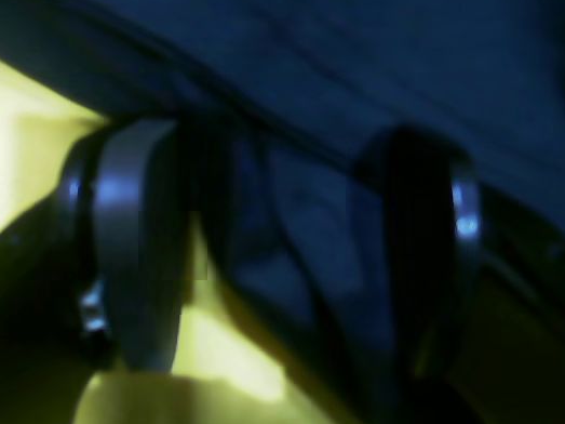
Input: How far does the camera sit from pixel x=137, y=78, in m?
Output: ~0.106 m
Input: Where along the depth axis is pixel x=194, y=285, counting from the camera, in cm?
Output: ~12.3 cm
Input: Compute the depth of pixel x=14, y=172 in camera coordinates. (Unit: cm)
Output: ~11.4 cm
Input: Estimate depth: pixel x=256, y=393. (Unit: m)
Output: ~0.135 m
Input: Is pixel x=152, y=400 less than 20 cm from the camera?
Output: yes
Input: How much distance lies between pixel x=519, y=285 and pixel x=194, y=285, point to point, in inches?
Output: ~2.7 in
